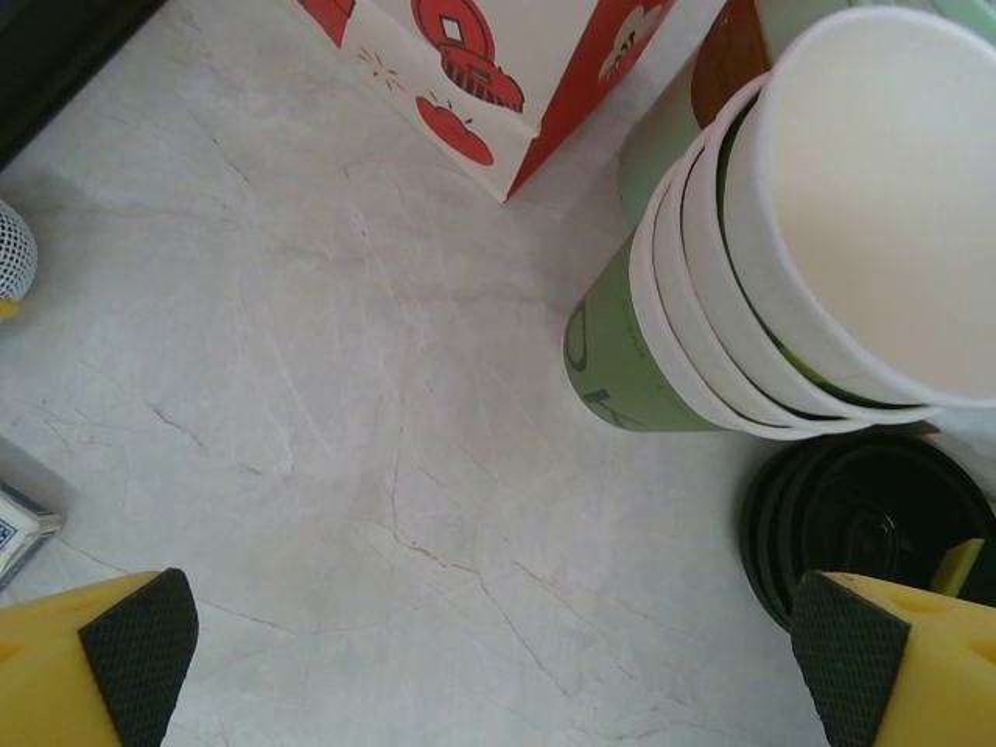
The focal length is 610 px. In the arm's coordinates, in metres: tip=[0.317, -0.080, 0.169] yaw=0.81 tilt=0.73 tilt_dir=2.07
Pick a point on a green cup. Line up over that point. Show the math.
Green cup: at (617, 380)
Going straight down, the gripper lands at: (388, 555)
Error right in the picture ≈ 0.069 m
Error up in the picture ≈ 0.061 m
Picture right, in the arm's axes = (cos(yaw), sin(yaw)) = (cos(0.81), sin(0.81)) = (0.689, 0.724)
Picture up, in the arm's axes = (-sin(yaw), cos(yaw)) = (-0.724, 0.689)
Move = error right * picture right + error up * picture up = 0.069 * (0.689, 0.724) + 0.061 * (-0.724, 0.689) = (0.003, 0.092) m
Target = tip + move = (0.317, -0.080) + (0.003, 0.092) = (0.320, 0.012) m
Distance to move = sqrt(0.003^2 + 0.092^2) = 0.092 m
Already lined up (within 0.02 m)? 0.092 >= 0.02, so no
